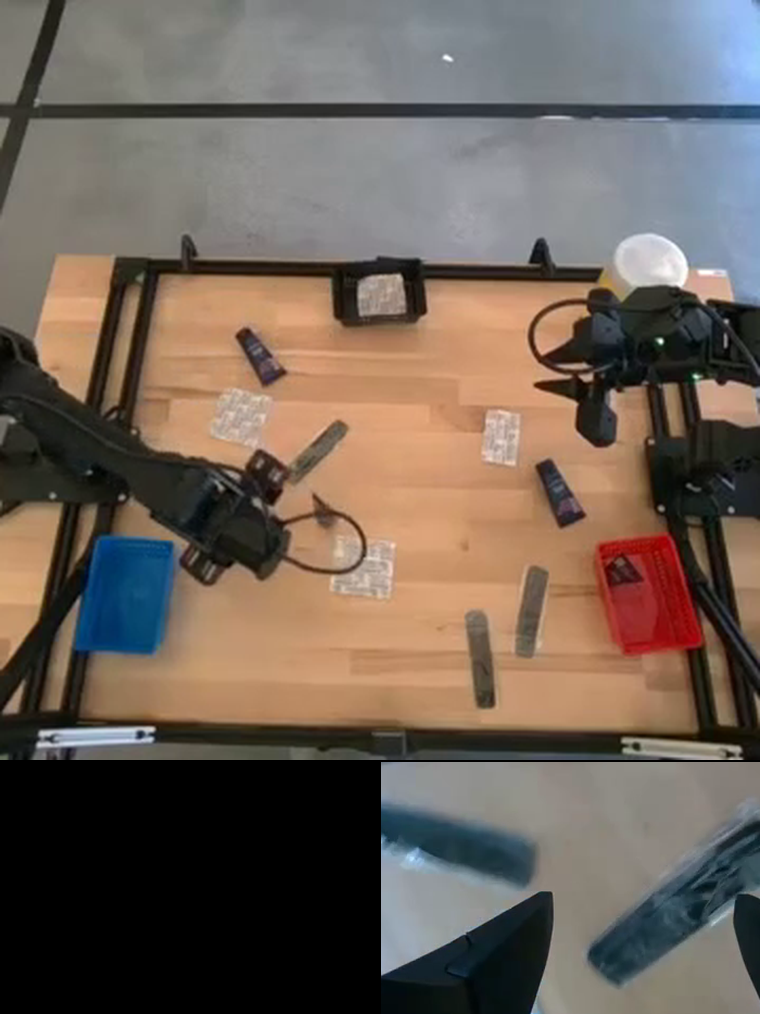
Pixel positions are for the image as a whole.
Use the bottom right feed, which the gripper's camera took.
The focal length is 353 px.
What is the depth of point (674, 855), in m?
0.177
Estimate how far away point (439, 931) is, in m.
0.235
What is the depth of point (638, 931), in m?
0.194
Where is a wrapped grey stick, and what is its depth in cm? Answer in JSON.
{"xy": [694, 903], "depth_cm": 18.1}
